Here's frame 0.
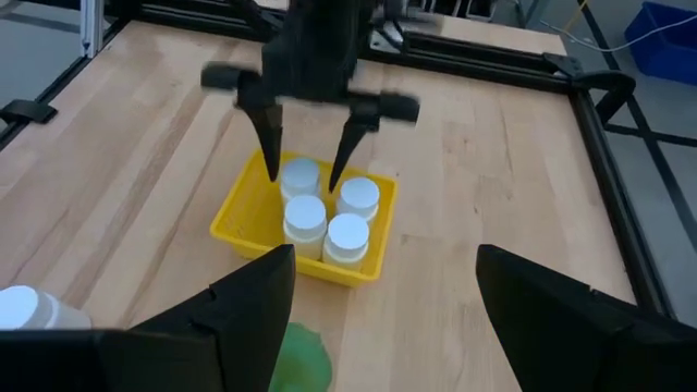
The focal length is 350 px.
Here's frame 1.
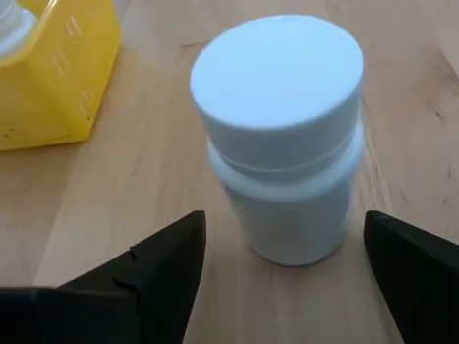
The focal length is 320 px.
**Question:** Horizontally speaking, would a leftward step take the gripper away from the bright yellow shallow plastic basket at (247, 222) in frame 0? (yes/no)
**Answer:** no

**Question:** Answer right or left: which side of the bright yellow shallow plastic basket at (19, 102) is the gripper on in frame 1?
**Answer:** right

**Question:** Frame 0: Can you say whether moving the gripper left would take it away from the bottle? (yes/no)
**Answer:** no

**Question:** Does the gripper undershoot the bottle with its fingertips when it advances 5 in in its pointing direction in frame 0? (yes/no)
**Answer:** yes

